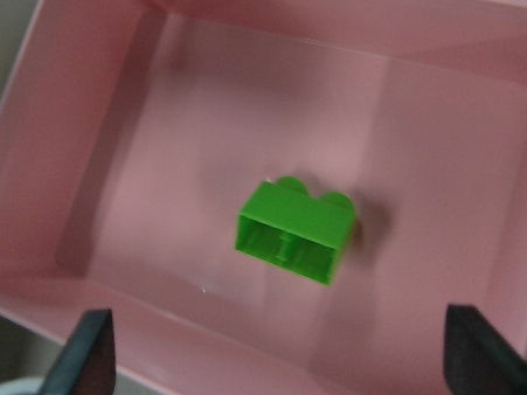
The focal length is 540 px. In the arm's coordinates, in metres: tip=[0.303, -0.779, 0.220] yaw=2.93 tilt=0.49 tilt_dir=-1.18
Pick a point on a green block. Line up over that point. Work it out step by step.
Green block: pixel (297, 231)
Going straight down, the gripper lands at: (351, 297)
Offset right in the image ≈ -0.025 m
Offset up in the image ≈ 0.040 m
Image right, in the arm's axes = (cos(yaw), sin(yaw)) = (cos(2.93), sin(2.93)) = (-0.978, 0.210)
Image up, in the arm's axes = (-sin(yaw), cos(yaw)) = (-0.210, -0.978)
Move = offset right · image right + offset up · image up = -0.025 · (-0.978, 0.210) + 0.040 · (-0.210, -0.978) = (0.016, -0.044) m
Target = tip + move = (0.303, -0.779) + (0.016, -0.044) = (0.319, -0.823) m
Distance to move = √(0.016² + (-0.044)²) = 0.047 m
Already lined up (within 0.02 m)? 0.047 ≥ 0.02, so no
